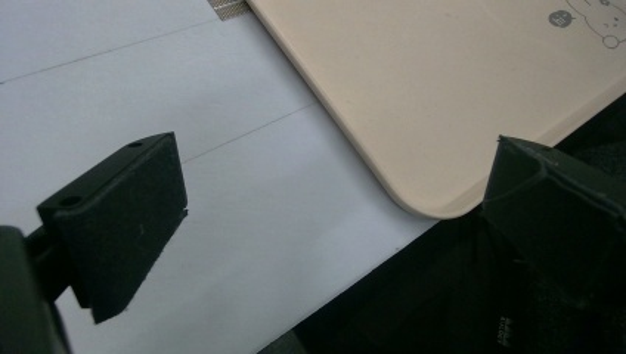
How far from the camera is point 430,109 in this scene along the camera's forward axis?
22.5 cm

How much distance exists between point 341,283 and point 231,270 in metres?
0.06

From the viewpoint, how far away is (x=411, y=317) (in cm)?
22.2

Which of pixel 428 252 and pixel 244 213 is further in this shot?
pixel 428 252

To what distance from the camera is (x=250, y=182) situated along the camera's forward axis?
7.20 inches

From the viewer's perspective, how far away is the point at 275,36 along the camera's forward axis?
223 mm

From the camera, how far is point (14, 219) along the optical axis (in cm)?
15.3

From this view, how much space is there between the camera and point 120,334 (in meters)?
0.14

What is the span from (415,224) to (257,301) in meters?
0.10

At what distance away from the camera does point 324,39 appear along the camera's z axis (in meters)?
0.23

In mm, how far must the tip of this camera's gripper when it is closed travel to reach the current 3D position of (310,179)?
84

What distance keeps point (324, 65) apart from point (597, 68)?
0.25m

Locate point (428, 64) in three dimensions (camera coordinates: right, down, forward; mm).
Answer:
(88, -86, 243)

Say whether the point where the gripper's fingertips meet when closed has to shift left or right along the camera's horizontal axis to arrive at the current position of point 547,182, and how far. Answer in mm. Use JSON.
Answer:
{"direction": "right", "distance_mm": 45}

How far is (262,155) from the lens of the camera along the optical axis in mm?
191

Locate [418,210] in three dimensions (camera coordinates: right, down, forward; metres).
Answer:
(0.060, 0.019, 0.184)

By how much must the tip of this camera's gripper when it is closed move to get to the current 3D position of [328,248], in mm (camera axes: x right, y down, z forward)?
(4, 44, 68)

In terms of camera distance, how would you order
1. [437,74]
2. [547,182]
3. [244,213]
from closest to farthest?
[547,182]
[244,213]
[437,74]

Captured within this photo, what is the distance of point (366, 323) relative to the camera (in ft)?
0.69

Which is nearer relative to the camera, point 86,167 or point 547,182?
point 547,182

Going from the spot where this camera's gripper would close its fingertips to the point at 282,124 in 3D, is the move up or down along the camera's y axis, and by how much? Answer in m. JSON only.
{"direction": "up", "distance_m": 0.029}

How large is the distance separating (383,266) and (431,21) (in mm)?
202

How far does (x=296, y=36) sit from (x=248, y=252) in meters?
0.16

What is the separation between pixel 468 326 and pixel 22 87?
326 mm

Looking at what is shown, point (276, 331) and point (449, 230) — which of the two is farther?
point (449, 230)

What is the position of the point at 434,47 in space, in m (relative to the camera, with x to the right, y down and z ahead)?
(0.096, -0.102, 0.251)

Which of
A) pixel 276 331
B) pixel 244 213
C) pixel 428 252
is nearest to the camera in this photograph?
pixel 276 331
